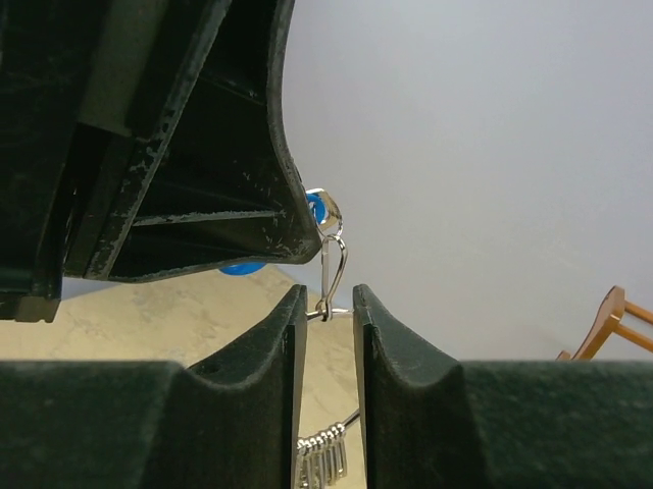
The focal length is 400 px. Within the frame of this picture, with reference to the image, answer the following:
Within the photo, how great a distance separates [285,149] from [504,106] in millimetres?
636

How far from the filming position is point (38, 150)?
6.2 centimetres

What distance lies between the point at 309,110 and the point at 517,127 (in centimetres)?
42.0

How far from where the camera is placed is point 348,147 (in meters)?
0.813

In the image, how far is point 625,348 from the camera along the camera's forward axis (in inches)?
23.65

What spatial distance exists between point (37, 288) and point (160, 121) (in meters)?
0.042

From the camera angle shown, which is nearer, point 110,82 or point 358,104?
point 110,82

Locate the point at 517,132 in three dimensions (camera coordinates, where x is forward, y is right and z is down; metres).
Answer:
(0.630, 0.292, -0.185)

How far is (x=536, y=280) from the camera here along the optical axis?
657 millimetres

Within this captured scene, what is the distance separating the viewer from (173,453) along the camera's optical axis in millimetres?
37

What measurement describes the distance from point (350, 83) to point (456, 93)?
0.215 metres

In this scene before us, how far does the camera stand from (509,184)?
652 millimetres

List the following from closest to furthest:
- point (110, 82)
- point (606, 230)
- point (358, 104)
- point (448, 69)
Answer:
point (110, 82), point (606, 230), point (448, 69), point (358, 104)

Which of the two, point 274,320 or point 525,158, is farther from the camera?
point 525,158

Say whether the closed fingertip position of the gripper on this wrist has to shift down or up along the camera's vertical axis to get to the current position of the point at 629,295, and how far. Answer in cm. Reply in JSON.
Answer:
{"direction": "down", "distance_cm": 5.3}

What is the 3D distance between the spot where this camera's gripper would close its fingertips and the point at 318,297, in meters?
0.739

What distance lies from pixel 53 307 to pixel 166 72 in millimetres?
54

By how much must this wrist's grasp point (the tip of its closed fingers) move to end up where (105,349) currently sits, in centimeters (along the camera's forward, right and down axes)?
(44.2, -33.8, 13.4)

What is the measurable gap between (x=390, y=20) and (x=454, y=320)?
0.560 m

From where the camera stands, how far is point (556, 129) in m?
0.598

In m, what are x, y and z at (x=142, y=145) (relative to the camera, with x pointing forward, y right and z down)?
(0.074, -0.036, -0.020)

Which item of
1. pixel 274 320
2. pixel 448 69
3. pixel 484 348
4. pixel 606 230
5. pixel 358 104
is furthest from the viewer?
pixel 358 104

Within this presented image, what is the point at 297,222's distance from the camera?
13.6 centimetres

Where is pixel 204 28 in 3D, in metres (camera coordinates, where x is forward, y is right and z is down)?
(0.061, -0.020, -0.034)

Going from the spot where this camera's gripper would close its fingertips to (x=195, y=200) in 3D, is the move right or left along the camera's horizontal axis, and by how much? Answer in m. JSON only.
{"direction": "left", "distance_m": 0.036}

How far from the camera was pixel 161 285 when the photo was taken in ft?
2.523

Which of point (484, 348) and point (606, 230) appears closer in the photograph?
point (606, 230)
